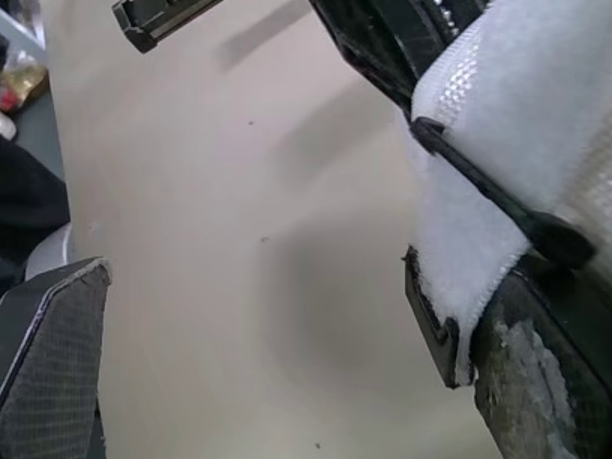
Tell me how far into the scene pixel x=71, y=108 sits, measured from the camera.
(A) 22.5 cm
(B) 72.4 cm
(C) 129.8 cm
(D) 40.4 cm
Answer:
(A)
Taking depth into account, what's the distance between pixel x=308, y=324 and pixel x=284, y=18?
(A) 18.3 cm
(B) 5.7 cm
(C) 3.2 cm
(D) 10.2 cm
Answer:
(D)
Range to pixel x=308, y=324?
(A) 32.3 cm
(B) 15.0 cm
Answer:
(B)
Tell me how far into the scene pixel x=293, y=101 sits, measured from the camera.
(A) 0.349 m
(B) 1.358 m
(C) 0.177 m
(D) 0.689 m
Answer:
(C)
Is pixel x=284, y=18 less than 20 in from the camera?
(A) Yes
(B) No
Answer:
(A)
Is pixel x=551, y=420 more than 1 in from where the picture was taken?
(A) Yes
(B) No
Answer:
(A)
